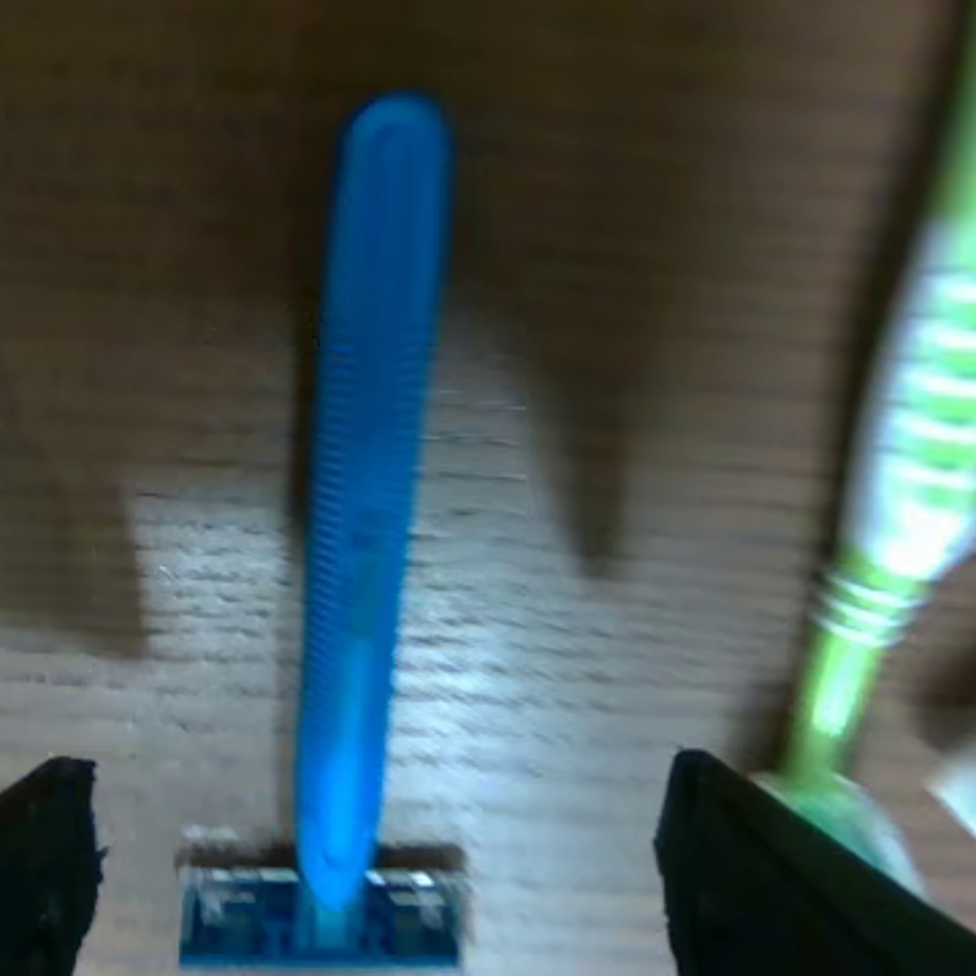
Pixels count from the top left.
As shown by the wrist cam, the gripper reaches the green toothbrush in aim by moving up.
Measured against the claw, the green toothbrush lies right.
The green toothbrush has a depth from the camera of 0.093 metres.
